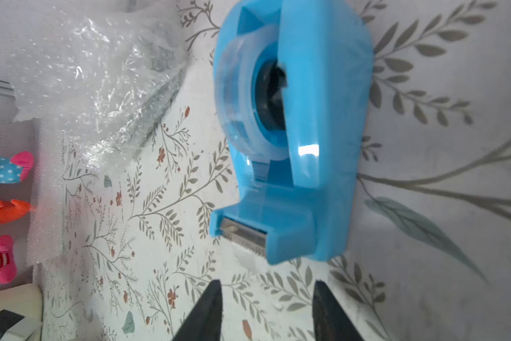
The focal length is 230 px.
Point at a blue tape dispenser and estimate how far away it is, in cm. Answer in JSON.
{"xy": [289, 125], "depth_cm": 7.9}
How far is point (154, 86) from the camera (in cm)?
17.1
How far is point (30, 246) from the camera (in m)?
0.584
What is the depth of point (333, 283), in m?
0.103
